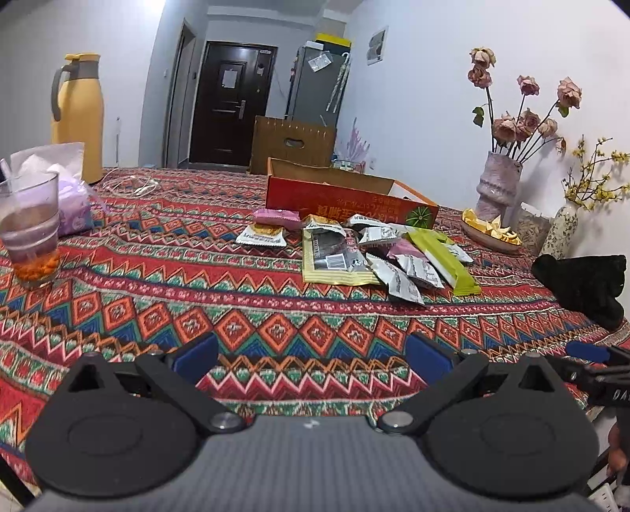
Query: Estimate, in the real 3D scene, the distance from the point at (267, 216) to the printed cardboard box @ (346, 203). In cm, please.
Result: 15.2 centimetres
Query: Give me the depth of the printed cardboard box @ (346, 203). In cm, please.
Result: 49.4 centimetres
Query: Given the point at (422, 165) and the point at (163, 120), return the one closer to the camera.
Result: the point at (422, 165)
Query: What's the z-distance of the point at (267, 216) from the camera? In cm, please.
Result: 41.2 centimetres
